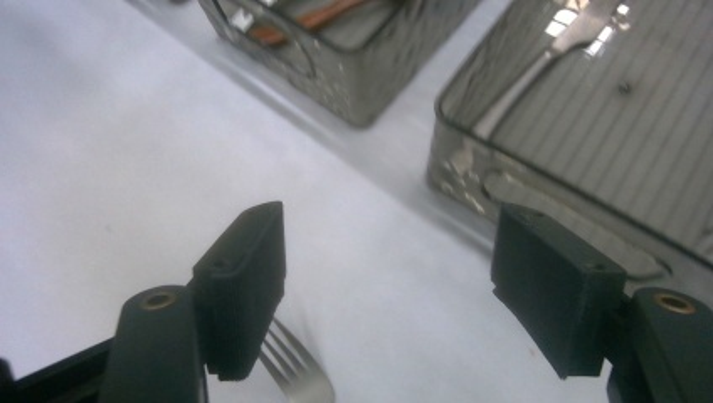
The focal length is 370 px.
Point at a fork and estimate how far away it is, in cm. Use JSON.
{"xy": [295, 371], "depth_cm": 20.2}
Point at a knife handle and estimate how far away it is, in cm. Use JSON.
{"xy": [507, 101], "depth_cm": 24.1}
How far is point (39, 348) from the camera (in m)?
0.219
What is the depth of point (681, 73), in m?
0.240
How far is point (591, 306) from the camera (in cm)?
6.7
